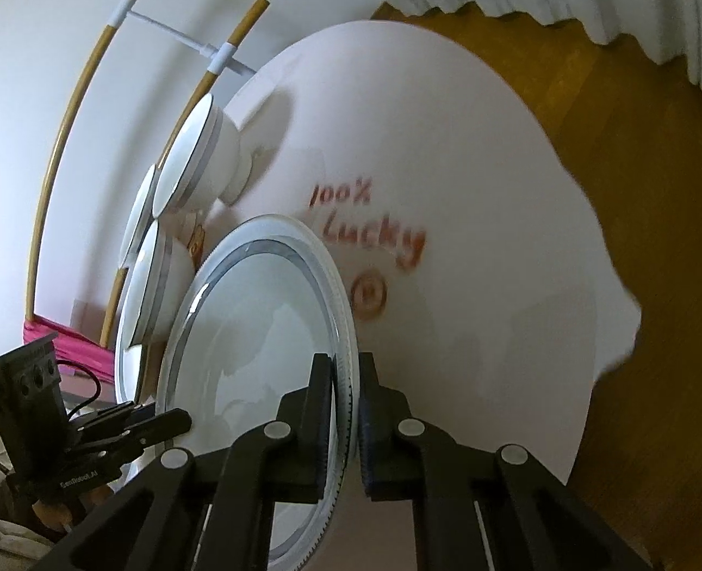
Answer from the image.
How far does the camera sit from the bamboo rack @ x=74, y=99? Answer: 80.1 cm
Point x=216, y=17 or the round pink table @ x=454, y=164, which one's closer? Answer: the round pink table @ x=454, y=164
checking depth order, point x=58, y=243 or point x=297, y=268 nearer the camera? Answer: point x=297, y=268
